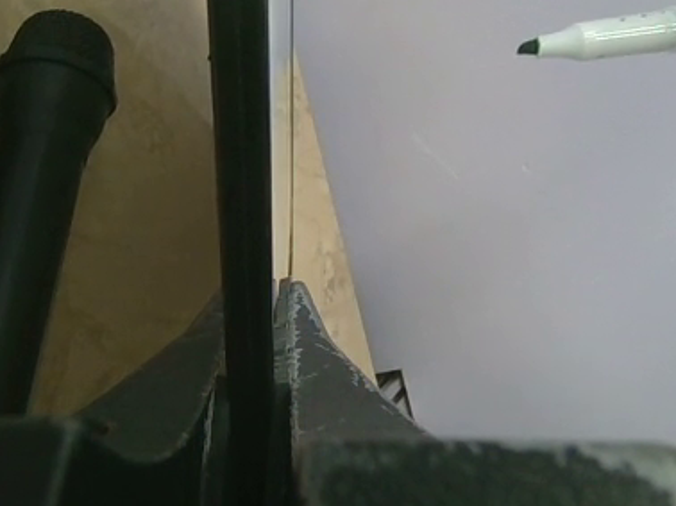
Input: So how far away from us is the spot at (414, 295) in this picture?
(a) 128.5cm
(b) 67.9cm
Output: b
Input: Which is farther away in this picture, the spot at (129, 260) or the spot at (616, 136)?
(a) the spot at (616, 136)
(b) the spot at (129, 260)
Output: a
Input: So how far away from us is the spot at (329, 181) in this picture?
(a) 68.7cm
(b) 42.0cm
Output: a
